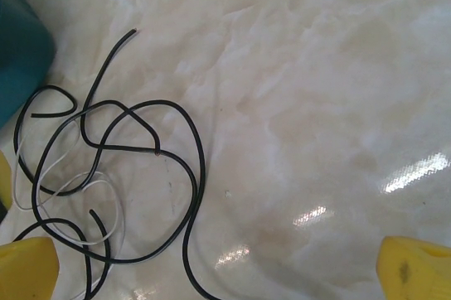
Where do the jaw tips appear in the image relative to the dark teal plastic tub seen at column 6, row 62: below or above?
below
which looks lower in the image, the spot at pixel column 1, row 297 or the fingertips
the spot at pixel column 1, row 297
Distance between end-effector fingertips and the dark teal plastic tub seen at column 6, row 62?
0.228 meters
